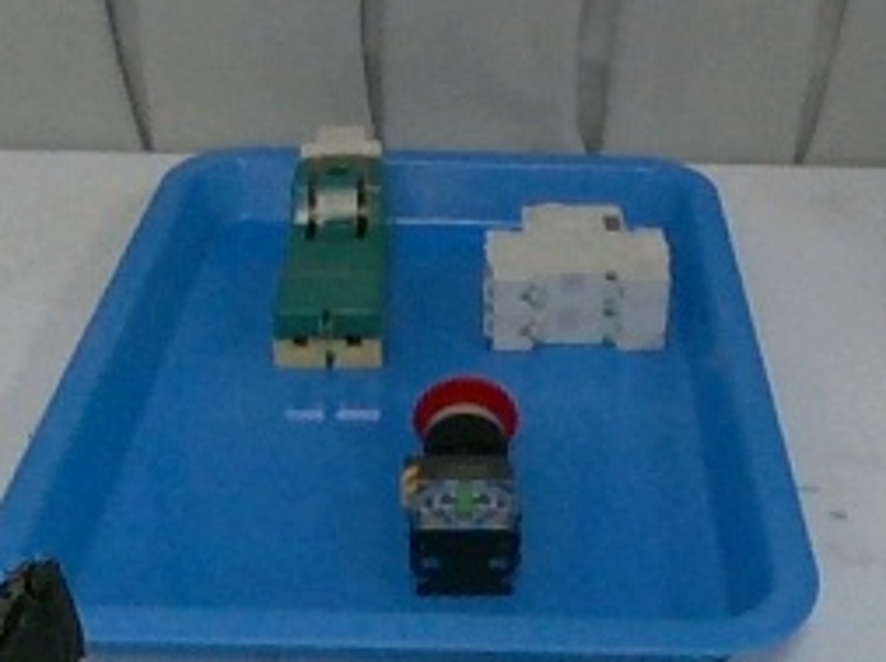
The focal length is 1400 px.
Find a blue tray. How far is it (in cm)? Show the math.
Pixel: (183, 446)
Endpoints: (59, 396), (776, 418)
Apparent size = sqrt((776 - 59)**2 + (418 - 396)**2) = 717 px
Physical size ~ 26.1 cm
Depth = focal length * physical size / apparent size = 1400 * 26.1 / 717 = 51.0 cm
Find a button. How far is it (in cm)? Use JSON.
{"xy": [467, 492], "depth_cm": 46.5}
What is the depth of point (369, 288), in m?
0.585
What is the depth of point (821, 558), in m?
0.489
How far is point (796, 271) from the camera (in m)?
0.657
